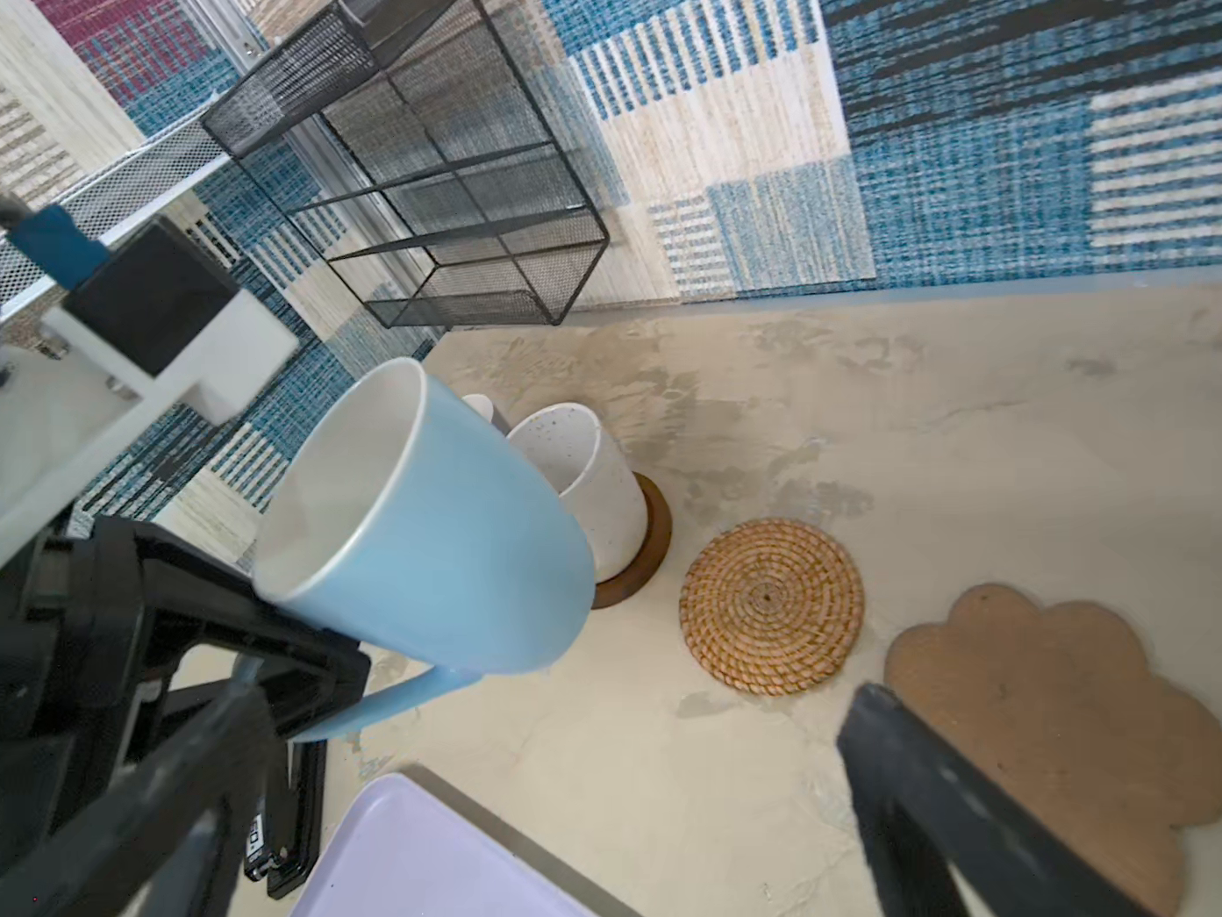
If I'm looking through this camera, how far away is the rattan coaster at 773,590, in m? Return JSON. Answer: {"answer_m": 0.362}
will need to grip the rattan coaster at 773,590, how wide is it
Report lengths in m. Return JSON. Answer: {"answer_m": 0.103}
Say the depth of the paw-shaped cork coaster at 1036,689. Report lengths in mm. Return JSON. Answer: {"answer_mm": 267}
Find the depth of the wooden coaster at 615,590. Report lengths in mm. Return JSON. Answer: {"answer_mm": 413}
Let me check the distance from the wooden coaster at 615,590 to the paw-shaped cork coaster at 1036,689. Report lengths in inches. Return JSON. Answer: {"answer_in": 9.0}
